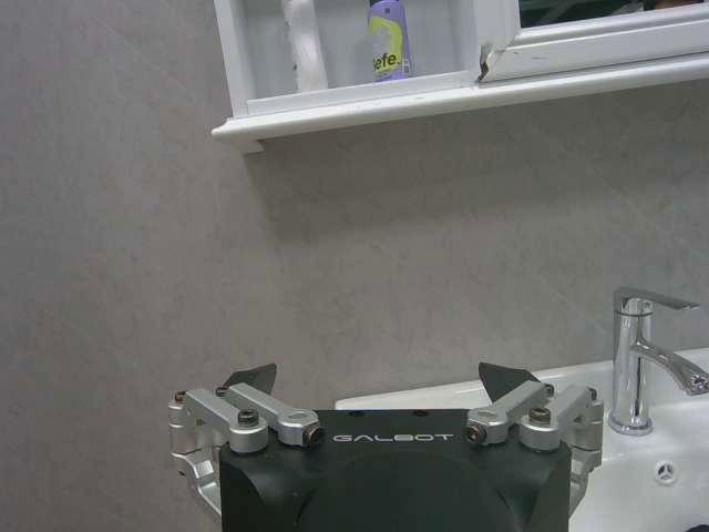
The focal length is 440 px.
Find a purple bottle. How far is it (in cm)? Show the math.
Pixel: (388, 43)
Opposite edges: (371, 41), (407, 38)
Apparent size = sqrt((407 - 371)^2 + (41 - 38)^2) = 36 px
Physical size ≈ 4.1 cm
Depth = focal length * physical size / apparent size = 440 * 4.1 / 36 = 50.1 cm
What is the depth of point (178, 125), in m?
0.582
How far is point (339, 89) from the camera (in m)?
0.485
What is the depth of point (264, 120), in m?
0.463
